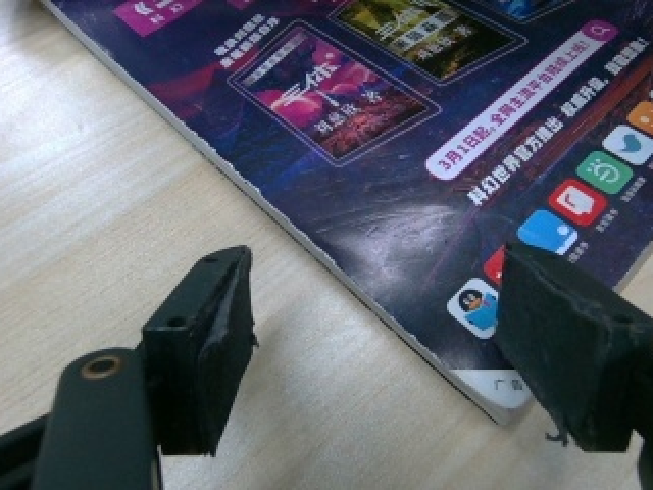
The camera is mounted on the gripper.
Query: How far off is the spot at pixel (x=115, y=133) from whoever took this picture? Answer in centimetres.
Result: 15.6
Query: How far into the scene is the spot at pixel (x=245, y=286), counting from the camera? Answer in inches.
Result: 3.5
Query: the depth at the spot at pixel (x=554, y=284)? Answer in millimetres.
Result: 74
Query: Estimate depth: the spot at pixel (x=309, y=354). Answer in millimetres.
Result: 113
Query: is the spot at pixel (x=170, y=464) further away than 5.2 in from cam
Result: no
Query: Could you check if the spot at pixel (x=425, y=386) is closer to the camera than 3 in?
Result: no
